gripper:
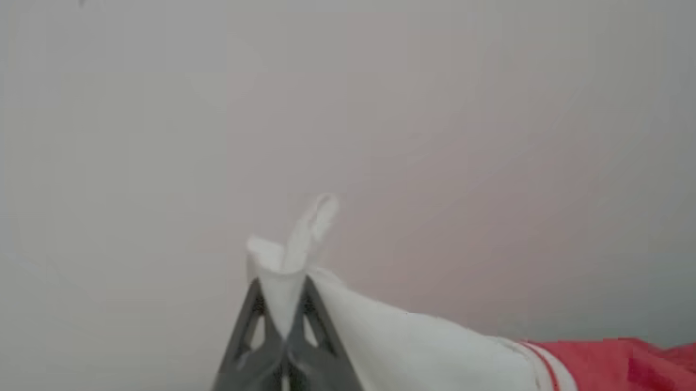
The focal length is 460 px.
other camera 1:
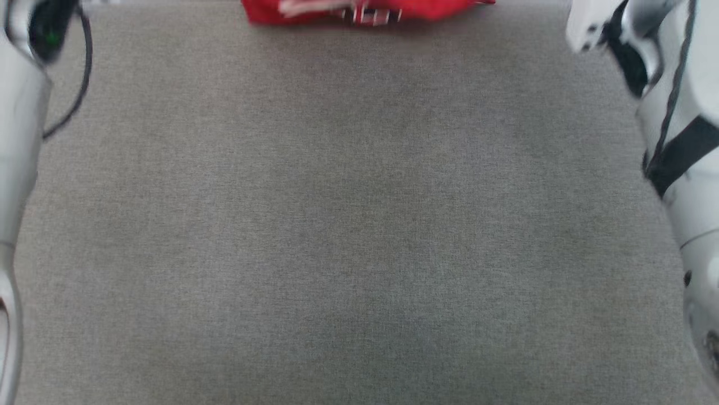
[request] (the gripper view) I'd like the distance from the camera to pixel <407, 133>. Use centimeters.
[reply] about 38.7 cm
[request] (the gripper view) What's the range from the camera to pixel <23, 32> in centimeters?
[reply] about 29.0 cm
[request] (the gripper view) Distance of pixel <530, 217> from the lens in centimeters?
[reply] about 44.7 cm
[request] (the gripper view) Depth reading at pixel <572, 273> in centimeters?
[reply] about 48.1 cm
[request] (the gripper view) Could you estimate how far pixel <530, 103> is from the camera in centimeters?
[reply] about 39.8 cm
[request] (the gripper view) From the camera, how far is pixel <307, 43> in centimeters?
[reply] about 33.8 cm
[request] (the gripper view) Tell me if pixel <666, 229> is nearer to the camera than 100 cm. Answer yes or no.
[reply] yes
